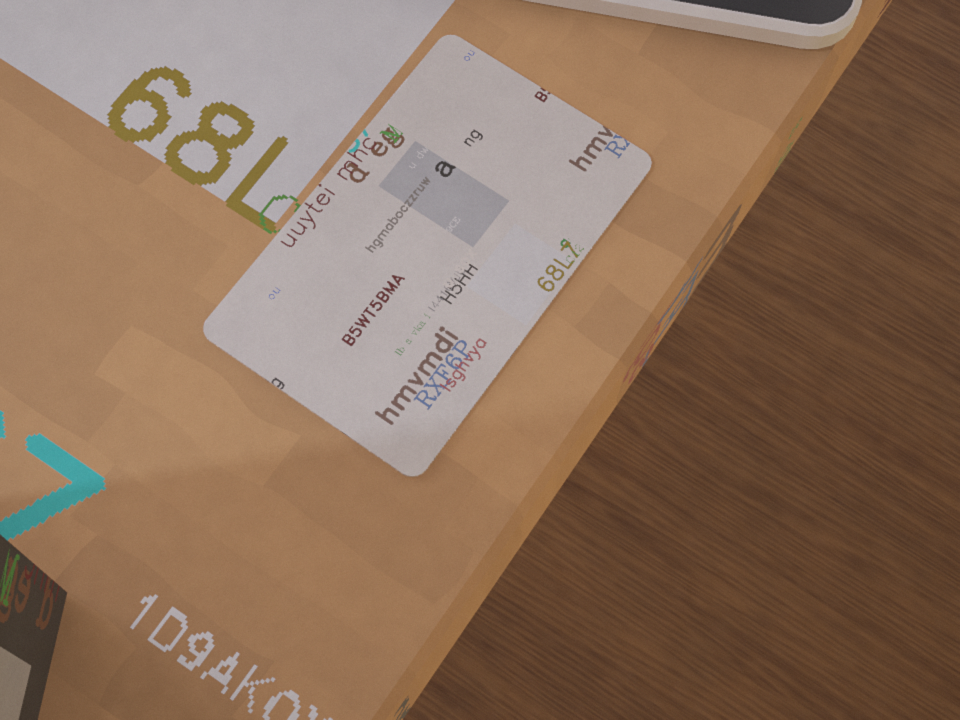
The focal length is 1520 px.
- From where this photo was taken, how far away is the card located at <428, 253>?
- 30.9 cm
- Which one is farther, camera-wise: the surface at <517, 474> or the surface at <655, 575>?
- the surface at <655, 575>
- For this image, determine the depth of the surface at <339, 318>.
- 30.4 cm
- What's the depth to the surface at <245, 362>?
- 30.0 cm
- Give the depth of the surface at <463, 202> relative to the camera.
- 31.4 cm
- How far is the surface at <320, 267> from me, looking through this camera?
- 30.8 cm
